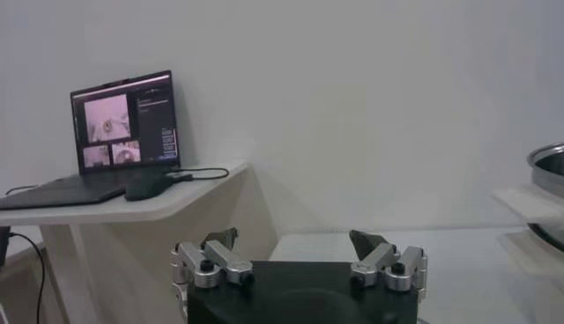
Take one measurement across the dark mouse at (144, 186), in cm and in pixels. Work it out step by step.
Real size ≈ 9.3 cm
Opposite edges: (125, 191), (174, 179)
Size in pixels = sqrt((174 - 125)^2 + (191 - 179)^2) = 50 px
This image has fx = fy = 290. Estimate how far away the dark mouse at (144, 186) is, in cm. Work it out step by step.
Distance = focal length * real size / size in pixels = 290 * 9.3 / 50 = 53.9 cm
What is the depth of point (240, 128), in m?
0.749
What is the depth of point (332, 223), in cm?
71.7
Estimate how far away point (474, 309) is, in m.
0.411
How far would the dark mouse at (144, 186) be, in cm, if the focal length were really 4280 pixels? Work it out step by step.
Distance = focal length * real size / size in pixels = 4280 * 9.3 / 50 = 796.1 cm
